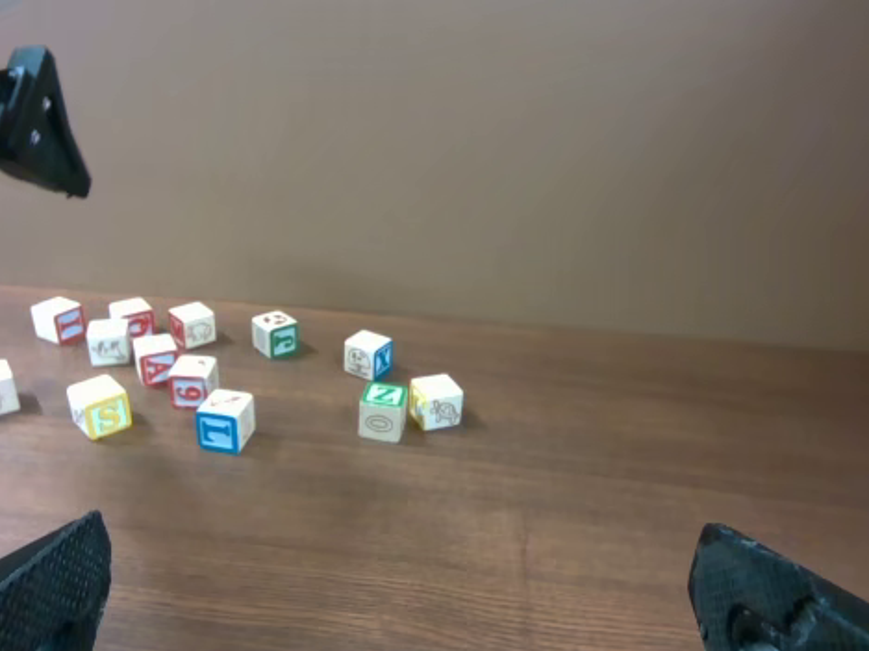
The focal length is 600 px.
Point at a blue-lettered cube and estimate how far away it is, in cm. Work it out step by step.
Location: (367, 349)
Opposite edges: (343, 355), (391, 355)
Size in the image = 391 - 343 = 48 px
True size ≈ 4.1 cm
Depth = focal length * true size / size in the image = 600 * 4.1 / 48 = 51.2 cm
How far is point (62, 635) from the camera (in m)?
0.08
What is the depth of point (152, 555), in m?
0.33
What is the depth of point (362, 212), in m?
0.60
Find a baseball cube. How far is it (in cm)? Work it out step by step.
Location: (225, 418)
Opposite edges: (225, 390), (225, 451)
Size in the image = 451 - 390 = 61 px
True size ≈ 4.2 cm
Depth = focal length * true size / size in the image = 600 * 4.2 / 61 = 41.3 cm
